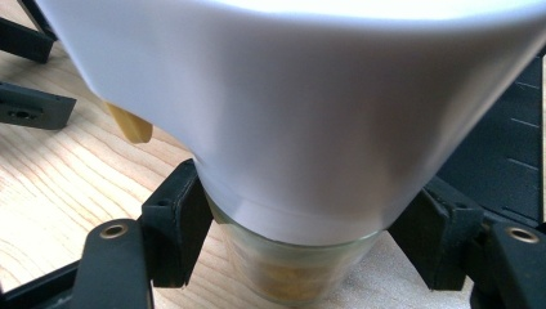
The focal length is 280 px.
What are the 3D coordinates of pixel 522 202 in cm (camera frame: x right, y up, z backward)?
(11.2, -2.2, -12.5)

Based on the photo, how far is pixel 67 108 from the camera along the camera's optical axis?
6.09 inches

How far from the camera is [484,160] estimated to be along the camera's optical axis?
0.474ft

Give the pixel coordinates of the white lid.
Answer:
[303, 110]

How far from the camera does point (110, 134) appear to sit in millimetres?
156

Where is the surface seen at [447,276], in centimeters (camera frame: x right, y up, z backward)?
(4.5, -3.1, -7.1)

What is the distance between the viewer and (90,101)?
0.173 metres

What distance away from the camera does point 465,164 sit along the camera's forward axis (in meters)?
0.142

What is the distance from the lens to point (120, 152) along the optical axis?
0.149 m

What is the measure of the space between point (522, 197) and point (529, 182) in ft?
0.042

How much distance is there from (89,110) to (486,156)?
22.6 centimetres

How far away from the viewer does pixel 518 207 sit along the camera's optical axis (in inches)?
4.53

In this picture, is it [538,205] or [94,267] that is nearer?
[94,267]

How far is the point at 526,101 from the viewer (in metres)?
0.176

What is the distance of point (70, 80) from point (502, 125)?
10.69 inches

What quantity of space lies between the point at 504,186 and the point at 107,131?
8.19 inches

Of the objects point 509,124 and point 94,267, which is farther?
point 509,124
